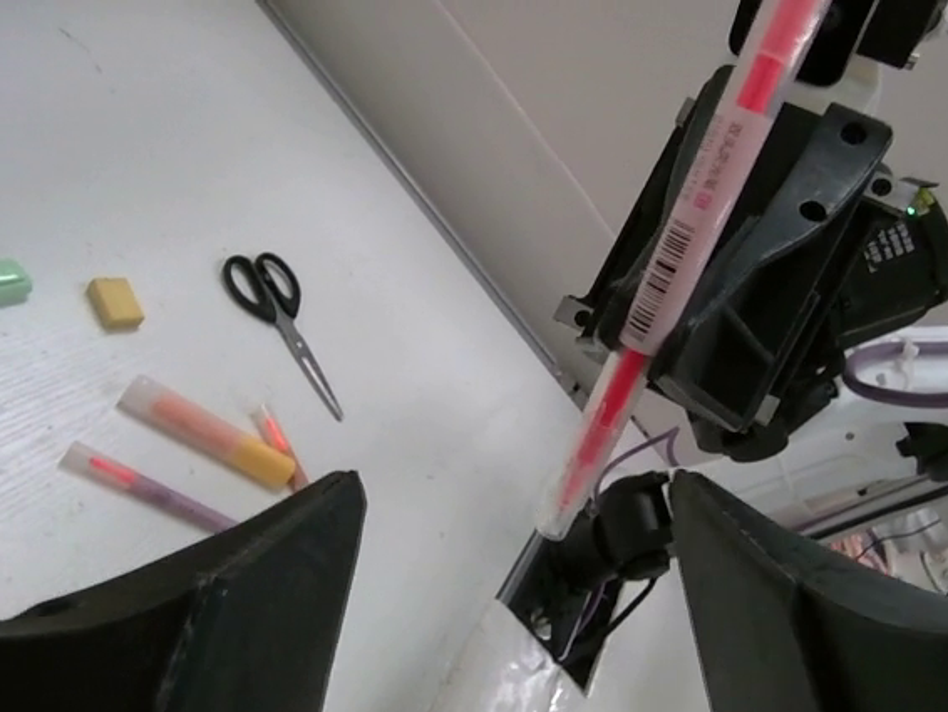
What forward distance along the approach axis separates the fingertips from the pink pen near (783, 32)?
3.3 centimetres
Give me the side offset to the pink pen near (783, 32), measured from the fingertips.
Right: 4.5 centimetres
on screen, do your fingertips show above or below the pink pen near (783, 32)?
Below
